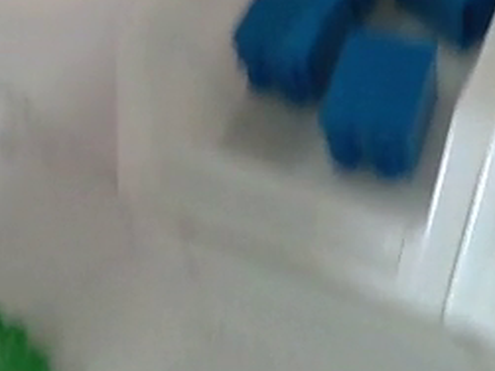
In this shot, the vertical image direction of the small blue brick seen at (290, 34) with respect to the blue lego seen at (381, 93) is up.
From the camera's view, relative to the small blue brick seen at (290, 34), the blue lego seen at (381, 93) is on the right.
